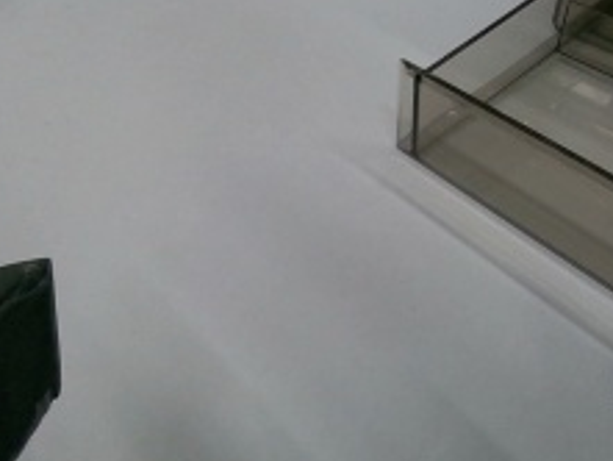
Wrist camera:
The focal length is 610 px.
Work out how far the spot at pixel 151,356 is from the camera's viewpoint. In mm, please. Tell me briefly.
Depth: 137 mm.
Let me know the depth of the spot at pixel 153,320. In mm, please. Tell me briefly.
About 143 mm from the camera.
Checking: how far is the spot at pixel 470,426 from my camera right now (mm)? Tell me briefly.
The camera is 123 mm from the spot at pixel 470,426.
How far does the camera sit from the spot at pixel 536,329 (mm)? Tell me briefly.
Its depth is about 135 mm.
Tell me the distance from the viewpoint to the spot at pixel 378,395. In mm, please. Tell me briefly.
It's about 128 mm away.
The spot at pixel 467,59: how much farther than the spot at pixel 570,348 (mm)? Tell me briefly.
by 29 mm
